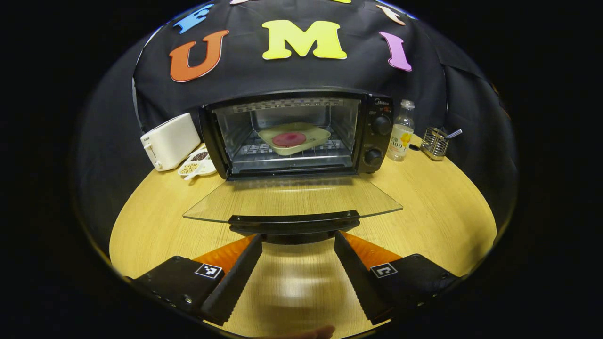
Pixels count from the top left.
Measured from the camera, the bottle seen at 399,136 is 299 mm away.
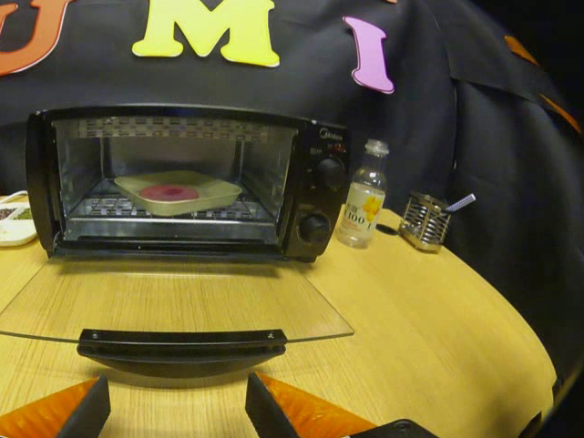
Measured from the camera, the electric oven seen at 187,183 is 378 mm away.
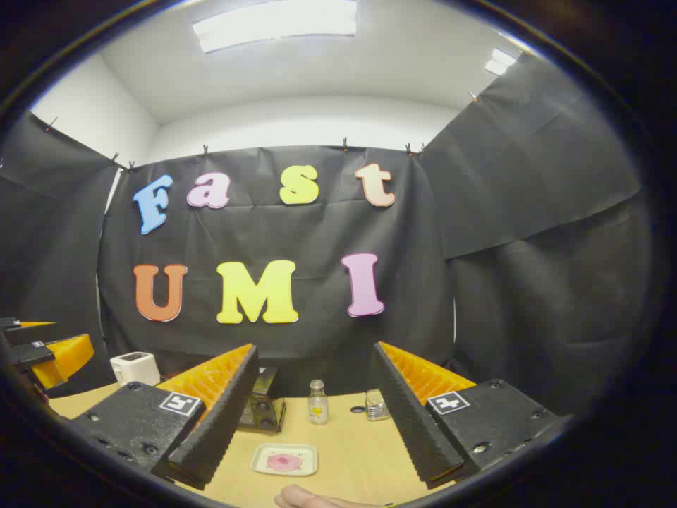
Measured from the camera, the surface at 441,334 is 929 mm away.
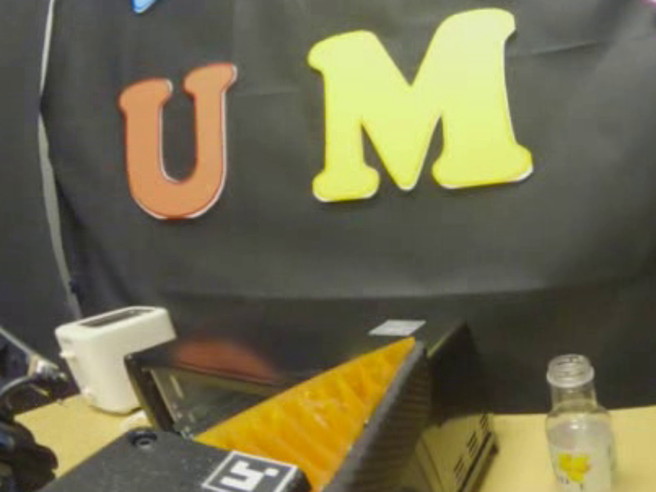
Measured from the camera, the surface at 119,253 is 1121 mm away.
